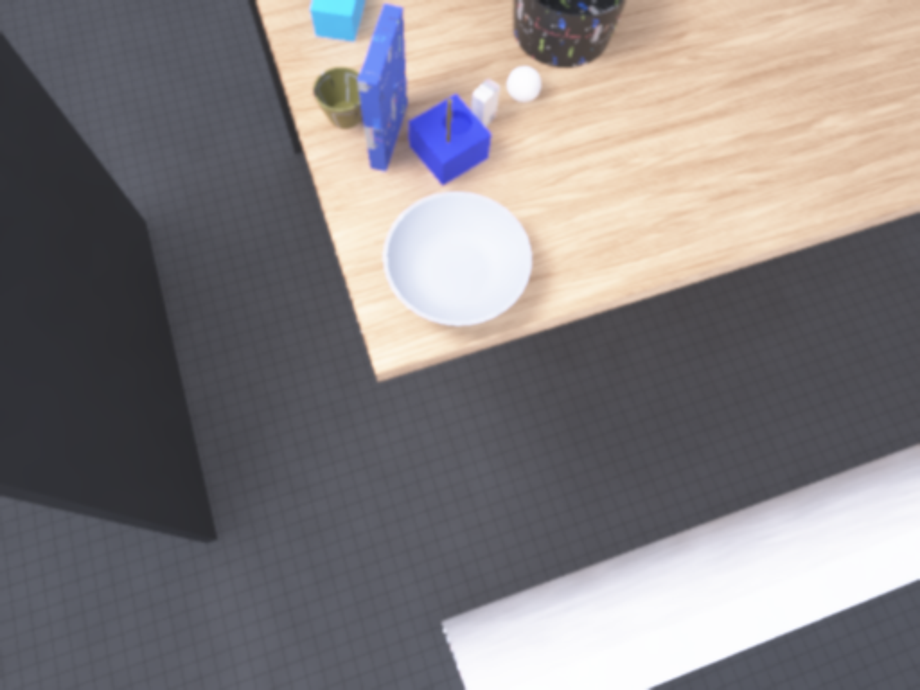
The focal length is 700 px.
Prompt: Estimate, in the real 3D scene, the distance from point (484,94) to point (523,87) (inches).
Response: Approx. 2.4 inches

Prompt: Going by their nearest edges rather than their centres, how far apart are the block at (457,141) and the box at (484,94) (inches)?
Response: Approx. 0.4 inches

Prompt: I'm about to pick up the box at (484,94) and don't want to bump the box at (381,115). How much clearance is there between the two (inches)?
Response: Approx. 3.1 inches

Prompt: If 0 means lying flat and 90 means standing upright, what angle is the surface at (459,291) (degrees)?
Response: Approx. 0 degrees

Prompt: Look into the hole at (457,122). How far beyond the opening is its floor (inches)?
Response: Approx. 0.5 inches

